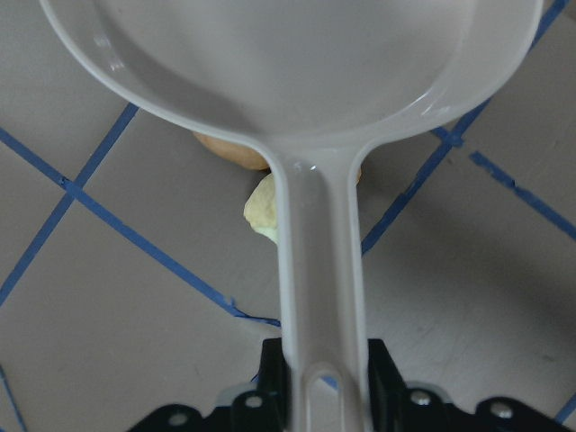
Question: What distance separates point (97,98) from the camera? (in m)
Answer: about 0.368 m

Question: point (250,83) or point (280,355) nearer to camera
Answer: point (280,355)

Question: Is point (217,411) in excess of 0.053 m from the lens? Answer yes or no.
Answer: yes

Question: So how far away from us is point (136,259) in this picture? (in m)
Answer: about 0.378 m

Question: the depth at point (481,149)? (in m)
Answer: about 0.363 m

